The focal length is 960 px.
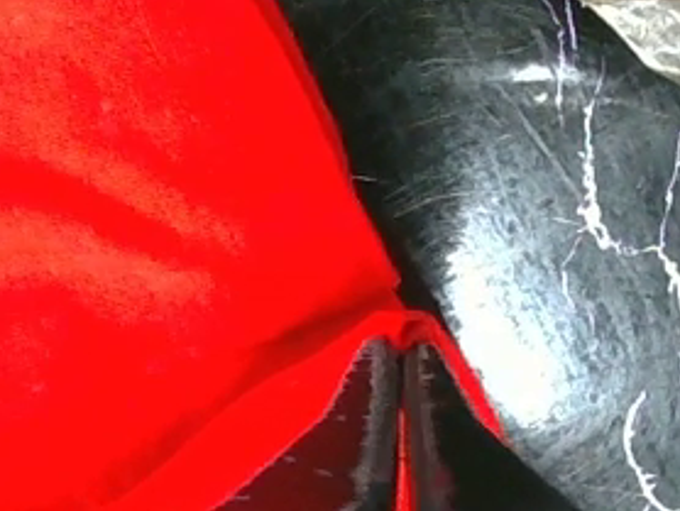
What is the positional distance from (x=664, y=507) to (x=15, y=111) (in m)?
0.145

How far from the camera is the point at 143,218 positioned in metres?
0.176

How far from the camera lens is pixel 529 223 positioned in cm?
17.8

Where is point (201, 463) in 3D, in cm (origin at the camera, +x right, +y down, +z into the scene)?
(-2.6, 3.9, 18.3)

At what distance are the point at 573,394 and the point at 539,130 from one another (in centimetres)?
5.2

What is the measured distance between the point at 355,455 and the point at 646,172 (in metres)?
0.102

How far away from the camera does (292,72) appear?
6.63 inches

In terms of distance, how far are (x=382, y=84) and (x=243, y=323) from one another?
0.051 m

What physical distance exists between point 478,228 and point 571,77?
3.3 cm

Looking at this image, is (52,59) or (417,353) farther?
(52,59)

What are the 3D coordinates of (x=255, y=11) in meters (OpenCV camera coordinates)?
(-0.014, -0.043, 0.168)

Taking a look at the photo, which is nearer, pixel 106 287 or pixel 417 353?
pixel 417 353

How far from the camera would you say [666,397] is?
7.29 inches

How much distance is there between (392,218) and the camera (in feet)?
0.583

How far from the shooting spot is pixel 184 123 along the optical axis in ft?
0.564

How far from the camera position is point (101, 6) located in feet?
0.554

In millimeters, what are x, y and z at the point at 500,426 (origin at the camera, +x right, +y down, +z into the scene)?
(31, 33, 186)

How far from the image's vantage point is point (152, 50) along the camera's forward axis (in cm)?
17.0

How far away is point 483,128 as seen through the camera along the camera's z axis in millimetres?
174

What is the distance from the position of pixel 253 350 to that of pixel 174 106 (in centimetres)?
4.7
